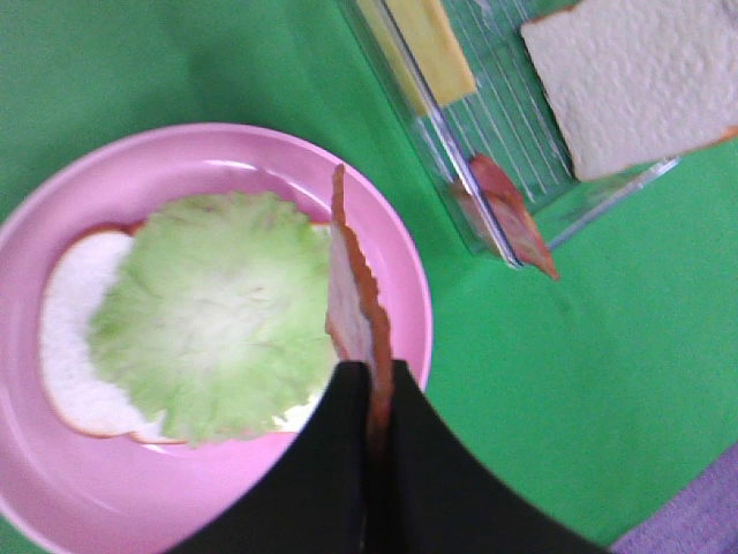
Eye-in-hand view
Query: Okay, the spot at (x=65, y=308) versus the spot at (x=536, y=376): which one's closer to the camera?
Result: the spot at (x=65, y=308)
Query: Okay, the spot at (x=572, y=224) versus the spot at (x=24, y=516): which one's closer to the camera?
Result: the spot at (x=24, y=516)
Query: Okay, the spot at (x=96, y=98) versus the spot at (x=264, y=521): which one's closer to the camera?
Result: the spot at (x=264, y=521)
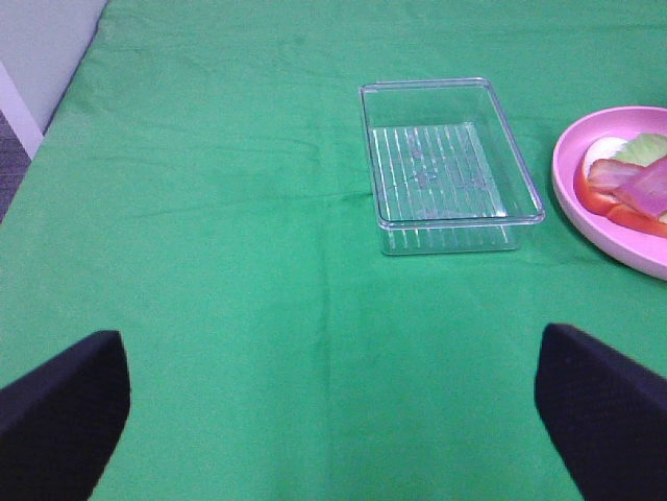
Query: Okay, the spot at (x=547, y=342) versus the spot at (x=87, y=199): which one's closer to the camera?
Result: the spot at (x=547, y=342)
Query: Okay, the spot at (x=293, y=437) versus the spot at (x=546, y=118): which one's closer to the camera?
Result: the spot at (x=293, y=437)
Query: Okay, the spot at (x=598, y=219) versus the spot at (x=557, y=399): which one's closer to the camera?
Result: the spot at (x=557, y=399)
